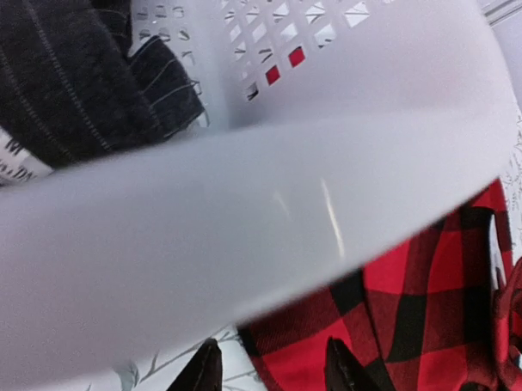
Prompt: For the longest reach from an image edge to the red-and-black check flannel shirt at (x=419, y=317), should the arm enter from the right or left edge?
Response: Left.

Prompt: Taking max over x of the image's centre point and the cloth at (x=75, y=106), which would be picked, the centre or the object?
Response: The centre.

